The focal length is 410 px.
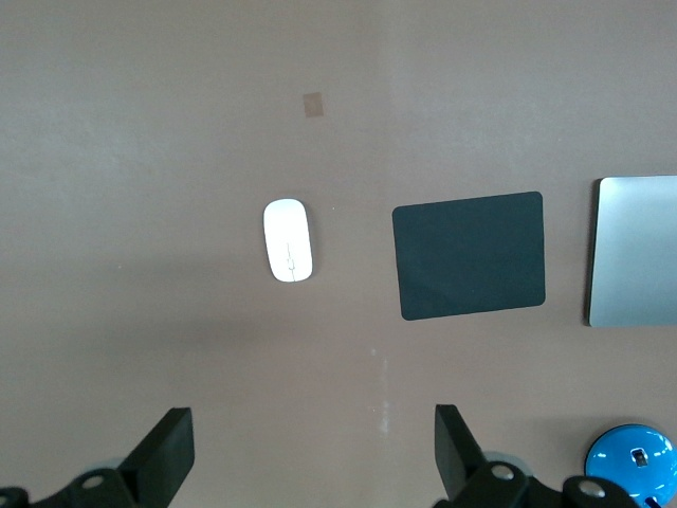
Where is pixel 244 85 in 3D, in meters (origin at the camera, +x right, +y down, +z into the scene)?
(-0.125, -0.223, 0.524)

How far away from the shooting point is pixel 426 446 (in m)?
0.631

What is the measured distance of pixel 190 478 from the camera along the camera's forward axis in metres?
0.639

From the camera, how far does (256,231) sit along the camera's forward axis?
1.846 feet

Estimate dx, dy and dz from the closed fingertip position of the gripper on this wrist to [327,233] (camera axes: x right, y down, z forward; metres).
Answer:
(-0.009, -0.097, 0.400)

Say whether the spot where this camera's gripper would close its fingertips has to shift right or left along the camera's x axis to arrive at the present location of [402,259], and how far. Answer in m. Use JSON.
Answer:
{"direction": "right", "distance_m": 0.095}

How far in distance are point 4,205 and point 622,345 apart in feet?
2.943

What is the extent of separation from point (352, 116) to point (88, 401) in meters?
0.567

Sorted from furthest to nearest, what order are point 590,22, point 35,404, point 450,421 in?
point 35,404, point 590,22, point 450,421

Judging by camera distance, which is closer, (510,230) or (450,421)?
(450,421)

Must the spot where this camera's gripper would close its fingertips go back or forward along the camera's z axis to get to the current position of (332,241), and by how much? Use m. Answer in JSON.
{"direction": "forward", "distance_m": 0.402}

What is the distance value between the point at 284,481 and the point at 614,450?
1.646ft

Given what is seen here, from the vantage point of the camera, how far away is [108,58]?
0.516 m

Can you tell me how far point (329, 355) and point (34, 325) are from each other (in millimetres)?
428

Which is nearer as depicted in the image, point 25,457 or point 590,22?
point 590,22

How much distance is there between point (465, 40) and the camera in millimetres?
516

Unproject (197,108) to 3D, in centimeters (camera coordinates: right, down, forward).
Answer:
(-18.8, -19.5, 53.0)

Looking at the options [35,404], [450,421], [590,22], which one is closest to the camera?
[450,421]

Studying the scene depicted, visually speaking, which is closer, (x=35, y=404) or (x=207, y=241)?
(x=207, y=241)

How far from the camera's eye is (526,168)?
0.549 m

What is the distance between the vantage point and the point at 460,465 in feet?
0.378

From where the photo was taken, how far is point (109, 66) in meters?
0.518

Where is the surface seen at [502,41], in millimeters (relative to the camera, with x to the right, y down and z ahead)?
(205, -276, 517)

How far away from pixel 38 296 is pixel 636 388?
889 mm

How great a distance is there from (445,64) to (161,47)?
0.362 metres

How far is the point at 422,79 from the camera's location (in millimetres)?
525

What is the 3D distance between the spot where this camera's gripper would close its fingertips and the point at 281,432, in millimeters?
509
